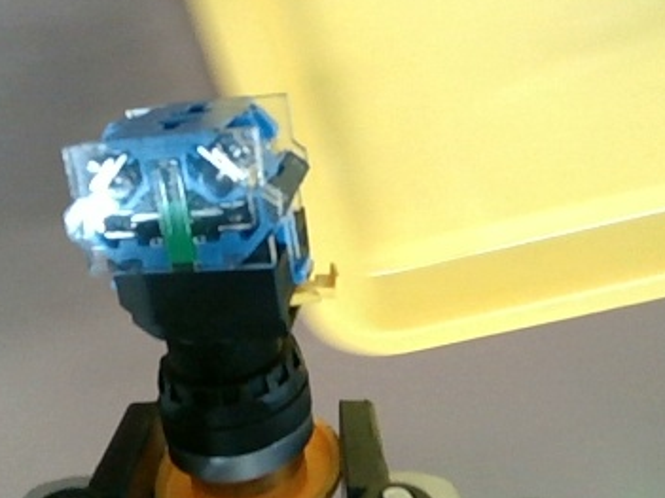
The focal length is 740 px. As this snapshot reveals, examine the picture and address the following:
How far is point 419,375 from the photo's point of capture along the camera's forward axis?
15.39 inches

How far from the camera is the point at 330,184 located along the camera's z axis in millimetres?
308

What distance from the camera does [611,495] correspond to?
1.535 ft

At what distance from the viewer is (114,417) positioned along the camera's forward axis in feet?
1.299

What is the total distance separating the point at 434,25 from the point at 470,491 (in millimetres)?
296

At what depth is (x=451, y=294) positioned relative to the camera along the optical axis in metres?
0.338

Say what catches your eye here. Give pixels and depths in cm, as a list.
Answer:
- button [196,266]: 11.6 cm

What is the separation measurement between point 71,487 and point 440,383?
0.291m

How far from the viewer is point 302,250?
0.422 feet

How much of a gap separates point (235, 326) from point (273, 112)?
14.3cm

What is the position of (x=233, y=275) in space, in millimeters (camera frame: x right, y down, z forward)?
(-16, 4, 117)

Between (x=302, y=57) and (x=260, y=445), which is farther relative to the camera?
(x=302, y=57)

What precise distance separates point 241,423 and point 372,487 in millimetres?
24

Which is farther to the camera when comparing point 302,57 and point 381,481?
point 302,57

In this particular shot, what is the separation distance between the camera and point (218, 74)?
27.7 cm

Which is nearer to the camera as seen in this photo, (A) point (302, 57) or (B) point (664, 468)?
(A) point (302, 57)

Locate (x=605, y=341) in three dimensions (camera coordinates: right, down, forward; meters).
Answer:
(0.138, 0.046, 0.384)

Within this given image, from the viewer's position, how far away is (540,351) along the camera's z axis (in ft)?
1.264
